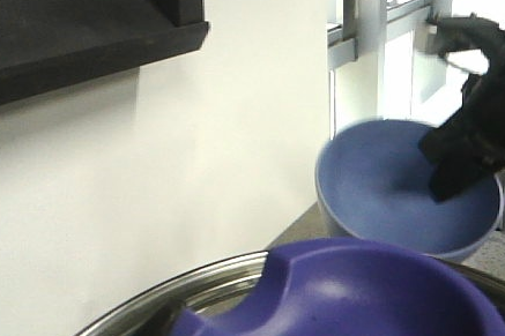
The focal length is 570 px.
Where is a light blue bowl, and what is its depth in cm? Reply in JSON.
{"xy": [373, 172], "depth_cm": 49.9}
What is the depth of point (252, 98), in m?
0.669
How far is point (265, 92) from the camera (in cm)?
69.2
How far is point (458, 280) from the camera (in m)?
0.105
